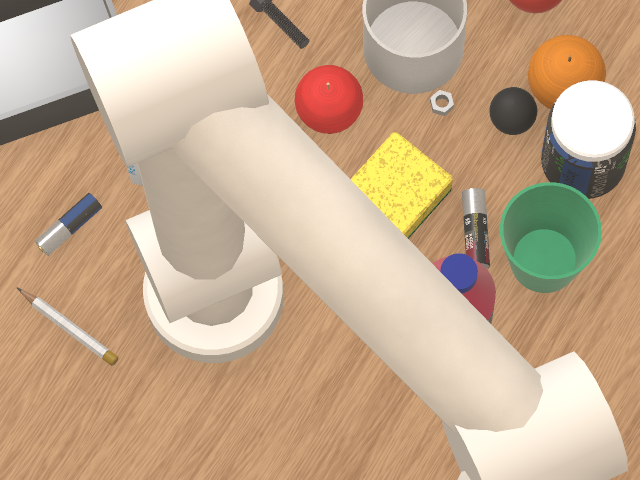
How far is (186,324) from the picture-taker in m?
2.132

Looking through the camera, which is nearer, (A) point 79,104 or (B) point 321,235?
(B) point 321,235

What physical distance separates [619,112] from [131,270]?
45.2cm

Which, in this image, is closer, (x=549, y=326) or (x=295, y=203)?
(x=295, y=203)

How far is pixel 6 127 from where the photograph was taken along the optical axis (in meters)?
2.189

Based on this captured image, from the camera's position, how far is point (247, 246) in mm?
1995

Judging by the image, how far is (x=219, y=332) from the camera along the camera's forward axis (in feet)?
6.985

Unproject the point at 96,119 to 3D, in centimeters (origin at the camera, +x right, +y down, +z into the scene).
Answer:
(-20.2, -10.9, 222.9)

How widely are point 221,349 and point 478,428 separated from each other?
1.594ft

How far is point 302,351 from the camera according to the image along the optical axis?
2158 millimetres

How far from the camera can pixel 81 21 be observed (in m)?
2.255

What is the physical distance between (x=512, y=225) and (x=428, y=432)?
0.194m

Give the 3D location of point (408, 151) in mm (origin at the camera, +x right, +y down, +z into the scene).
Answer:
(78, -78, 2178)

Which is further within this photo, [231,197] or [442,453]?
[442,453]

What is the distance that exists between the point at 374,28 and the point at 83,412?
17.29 inches

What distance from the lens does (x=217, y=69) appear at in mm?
1563

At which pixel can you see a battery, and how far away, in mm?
[68, 224], 2180 mm

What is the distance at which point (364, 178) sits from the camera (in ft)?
7.124
